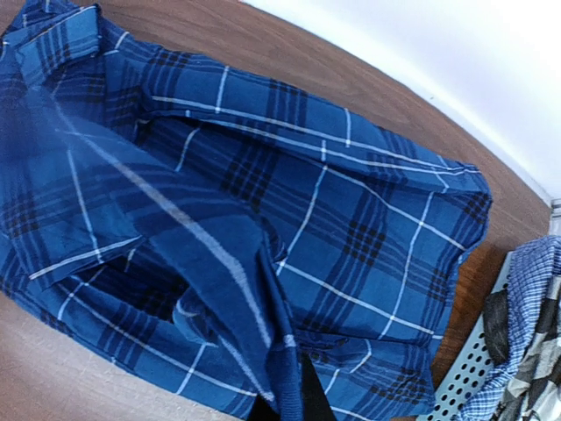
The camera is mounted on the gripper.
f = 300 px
(1) Work out which of the point at 90,220 and the point at 376,256 is closer to the camera. Answer in JSON.
Solution: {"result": "point at 90,220"}
(2) Taking 100 millimetres as the threshold, is the point at 173,66 beyond it from the camera? Answer in JSON.
Solution: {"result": true}
(3) What is the distance between the point at 81,109 and the point at 45,356, measured point to point, in millimeters? Answer in JSON.
Solution: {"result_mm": 251}
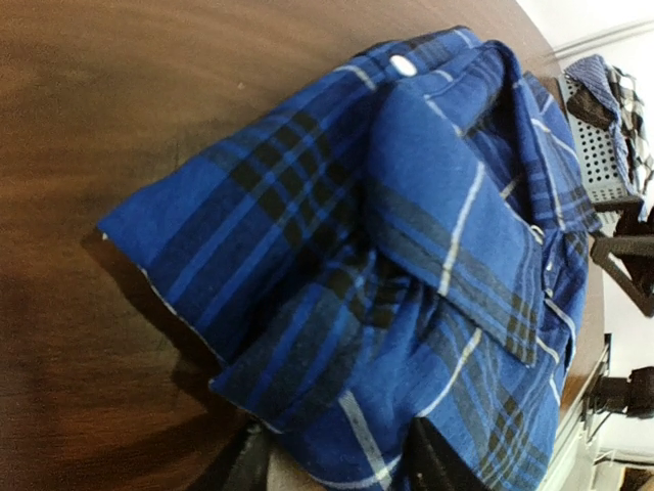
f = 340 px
(4) Taking 30 millimetres as the threshold, is the point at 343,473 beyond it from the camera? Answer in JSON.
Solution: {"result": true}
(5) What is the distance between the point at 343,473 and the point at 594,460, measured point to point, in millimeters? Answer in JSON.
Solution: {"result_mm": 873}
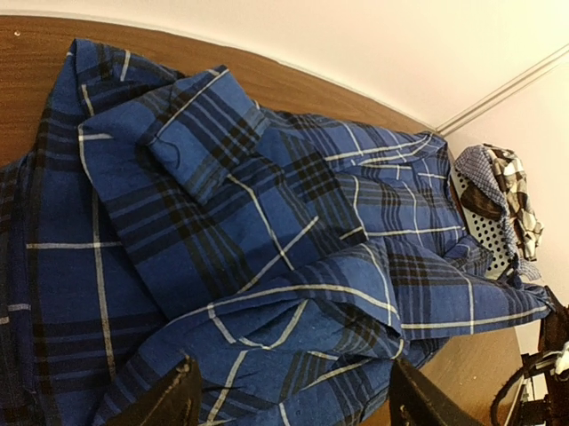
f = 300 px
(6) Taking 90 millimetres as the threshold, is the point at 174,218 beyond it from the camera? Answer in JSON.
Solution: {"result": true}
(7) What is the distance between the point at 174,218 and the point at 231,217, measured point to point, in millimeters? Answer in JSON.
Solution: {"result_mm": 43}
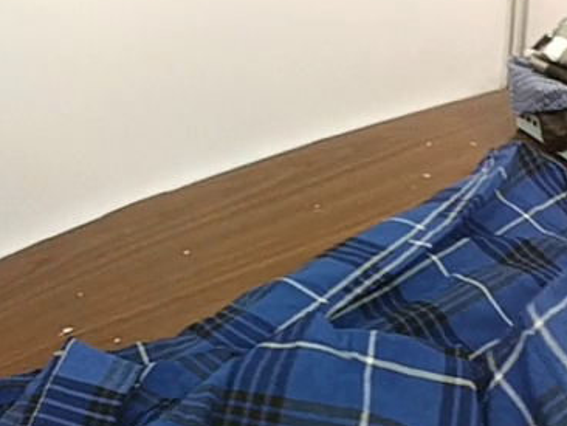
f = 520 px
(8) Taking 400 millimetres as the threshold, is the point at 467,107 beyond it from the camera? Answer in JSON.
Solution: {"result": true}
(9) What is the distance between the point at 507,278 and the point at 335,315, measured point to point, in millimeters? Answer in JSON.
Solution: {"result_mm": 144}
